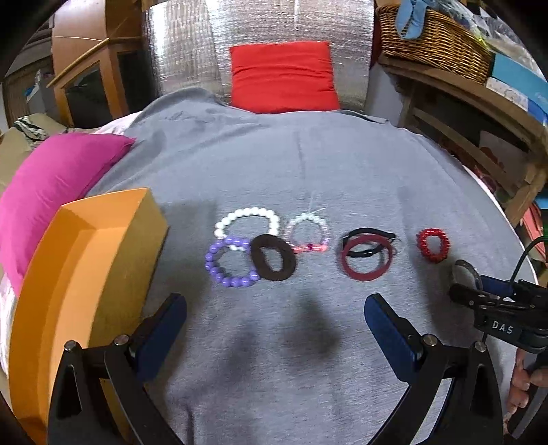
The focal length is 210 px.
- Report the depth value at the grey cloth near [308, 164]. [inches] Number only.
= 12.6
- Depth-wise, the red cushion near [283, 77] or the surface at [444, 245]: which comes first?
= surface at [444, 245]
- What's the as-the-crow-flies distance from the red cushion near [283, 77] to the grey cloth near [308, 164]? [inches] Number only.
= 21.2
